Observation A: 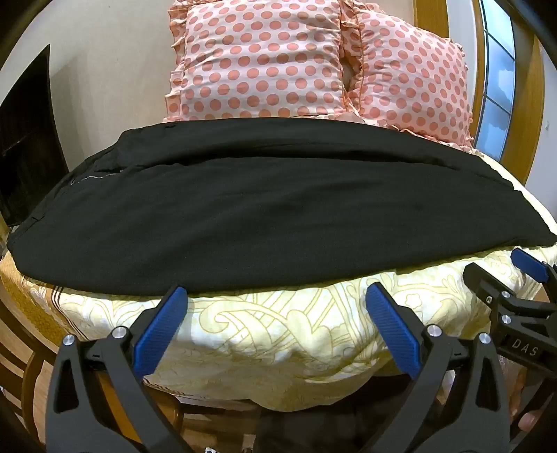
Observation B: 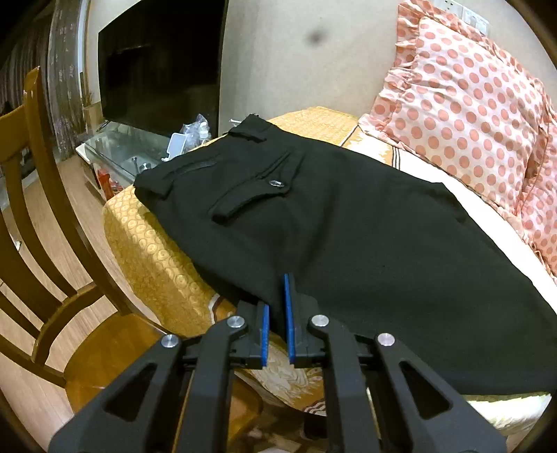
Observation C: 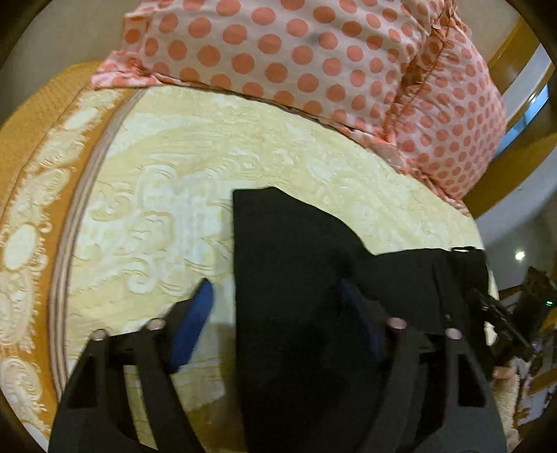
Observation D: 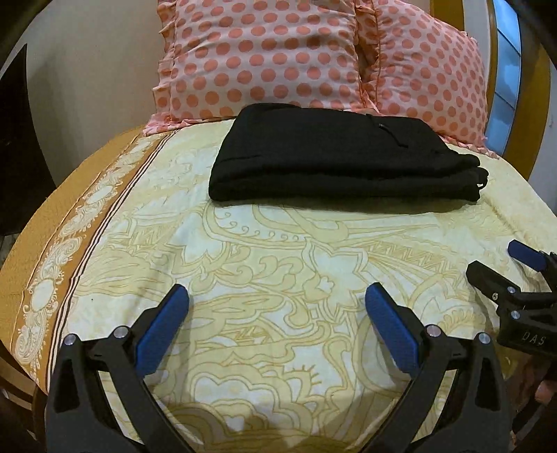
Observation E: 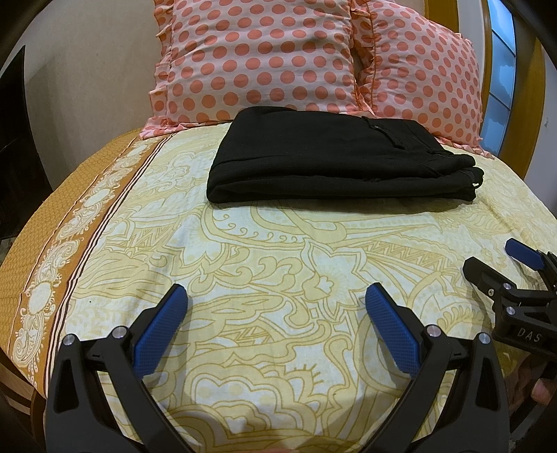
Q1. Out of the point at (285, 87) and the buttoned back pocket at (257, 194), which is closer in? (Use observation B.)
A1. The buttoned back pocket at (257, 194)

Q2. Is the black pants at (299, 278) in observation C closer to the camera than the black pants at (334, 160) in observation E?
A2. Yes

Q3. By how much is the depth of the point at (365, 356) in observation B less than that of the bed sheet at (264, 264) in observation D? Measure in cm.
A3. 7.1cm

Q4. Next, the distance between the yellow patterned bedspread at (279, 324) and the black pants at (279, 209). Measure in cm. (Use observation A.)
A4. 8.7cm

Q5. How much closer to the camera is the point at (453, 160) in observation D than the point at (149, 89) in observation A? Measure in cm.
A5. 31.9cm

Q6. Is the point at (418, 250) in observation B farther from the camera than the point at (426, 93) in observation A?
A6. No

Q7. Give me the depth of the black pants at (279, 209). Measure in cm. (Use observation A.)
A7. 16.1cm

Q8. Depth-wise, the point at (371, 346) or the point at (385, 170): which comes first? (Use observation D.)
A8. The point at (371, 346)

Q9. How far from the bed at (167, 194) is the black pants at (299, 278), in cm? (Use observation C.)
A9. 10.7cm

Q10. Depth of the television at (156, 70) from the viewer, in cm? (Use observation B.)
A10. 55.7cm

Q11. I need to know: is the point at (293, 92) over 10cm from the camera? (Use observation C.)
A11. Yes

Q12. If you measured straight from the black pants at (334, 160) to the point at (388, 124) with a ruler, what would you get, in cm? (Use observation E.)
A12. 23.1cm

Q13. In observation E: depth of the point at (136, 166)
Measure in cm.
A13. 25.6cm

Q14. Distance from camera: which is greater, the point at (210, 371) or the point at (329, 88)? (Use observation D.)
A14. The point at (329, 88)

